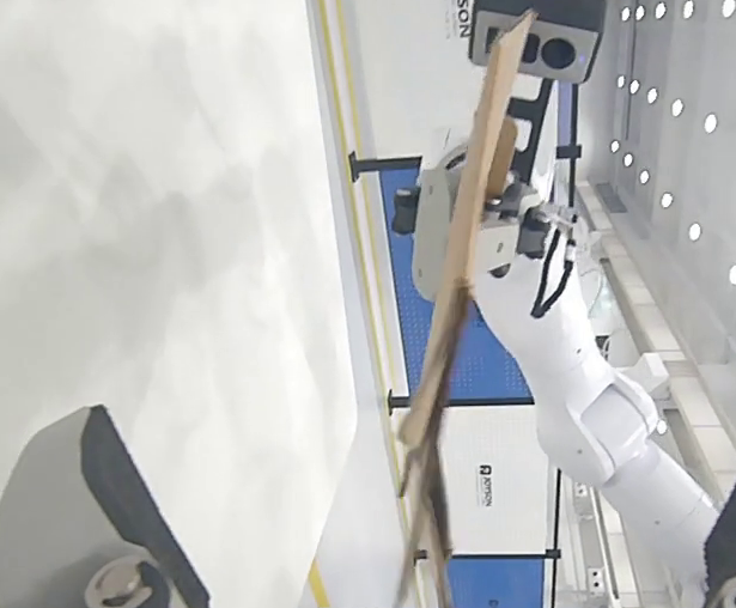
Q1. Is point (x=104, y=462) less than 0.22 m away from where the picture was taken? Return JSON.
A1. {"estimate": true}

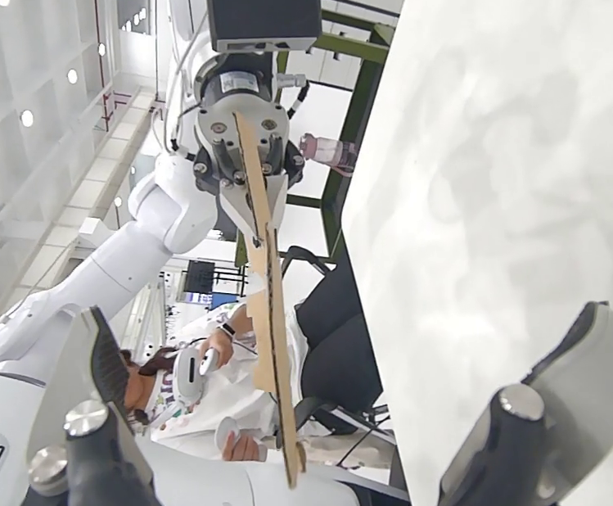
Q2. Is point (x=50, y=426) less than 0.044 m away from where the picture was taken? Return JSON.
A2. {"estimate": false}

